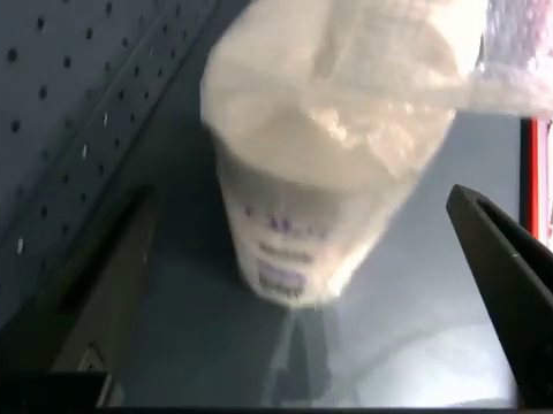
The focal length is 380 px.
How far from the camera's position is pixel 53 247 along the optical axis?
25.8 centimetres

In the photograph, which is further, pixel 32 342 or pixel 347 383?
pixel 347 383

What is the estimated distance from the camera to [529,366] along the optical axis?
8.4cm

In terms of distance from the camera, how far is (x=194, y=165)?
293mm

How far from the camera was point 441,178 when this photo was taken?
0.857 feet

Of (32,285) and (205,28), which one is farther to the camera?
(205,28)

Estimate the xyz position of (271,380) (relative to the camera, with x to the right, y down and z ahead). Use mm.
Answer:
(-3, 99, 215)

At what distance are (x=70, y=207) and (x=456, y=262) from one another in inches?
10.25

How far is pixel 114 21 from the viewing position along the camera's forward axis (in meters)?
0.27

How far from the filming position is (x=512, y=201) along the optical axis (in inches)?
9.81

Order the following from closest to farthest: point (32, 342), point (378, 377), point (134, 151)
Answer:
1. point (32, 342)
2. point (378, 377)
3. point (134, 151)

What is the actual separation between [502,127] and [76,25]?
0.30m

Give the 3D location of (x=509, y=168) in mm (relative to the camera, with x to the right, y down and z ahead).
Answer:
(160, -26, 260)

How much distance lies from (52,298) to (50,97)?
20.5 cm

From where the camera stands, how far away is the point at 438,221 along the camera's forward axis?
24.7cm

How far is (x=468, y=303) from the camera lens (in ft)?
0.73

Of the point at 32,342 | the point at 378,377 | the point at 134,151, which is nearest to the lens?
the point at 32,342

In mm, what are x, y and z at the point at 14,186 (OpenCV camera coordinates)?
(-158, -12, 227)

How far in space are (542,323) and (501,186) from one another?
7.93 inches

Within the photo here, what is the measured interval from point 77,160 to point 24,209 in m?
0.05

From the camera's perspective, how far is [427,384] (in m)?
0.20

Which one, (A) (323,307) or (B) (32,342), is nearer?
(B) (32,342)

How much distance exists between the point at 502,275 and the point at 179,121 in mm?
273
